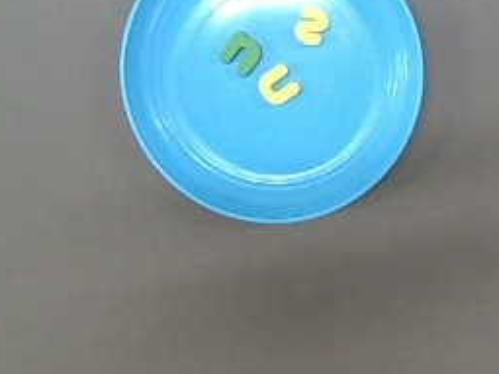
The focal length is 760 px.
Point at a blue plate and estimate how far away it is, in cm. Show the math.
Pixel: (184, 149)
Edge pixels: (120, 71), (425, 71)
Span in the image = 425 − 120 = 305 px
Physical span ≈ 19.9 cm
Distance = focal length × physical span / span in the image = 760 × 19.9 / 305 = 49.6 cm
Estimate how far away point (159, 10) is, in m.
0.498
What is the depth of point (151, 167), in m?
0.528
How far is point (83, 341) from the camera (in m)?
0.549
